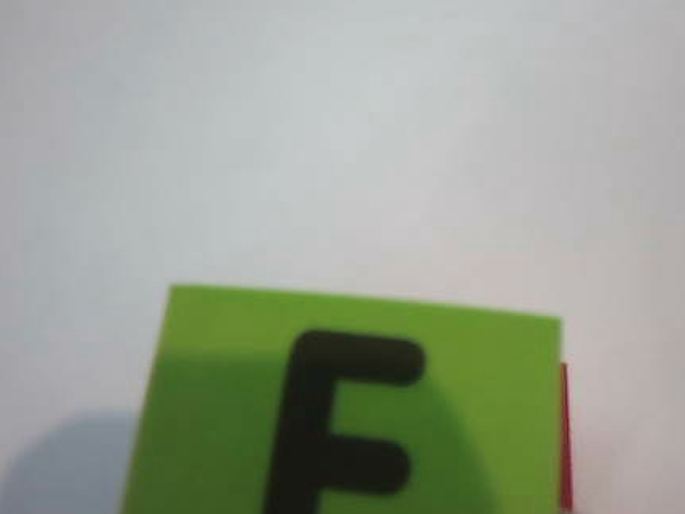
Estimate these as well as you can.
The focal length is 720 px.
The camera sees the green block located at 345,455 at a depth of 85 mm.
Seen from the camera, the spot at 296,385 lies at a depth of 88 mm.
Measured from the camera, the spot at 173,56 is 218 mm away.
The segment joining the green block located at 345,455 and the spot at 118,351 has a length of 125 mm.
